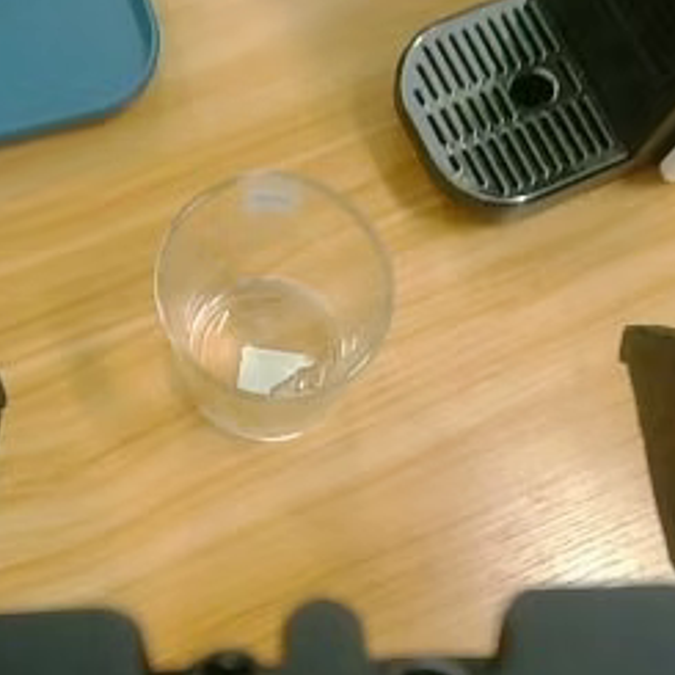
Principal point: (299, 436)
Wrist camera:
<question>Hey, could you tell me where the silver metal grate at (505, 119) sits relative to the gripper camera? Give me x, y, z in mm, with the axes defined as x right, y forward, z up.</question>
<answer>82, 325, 126</answer>
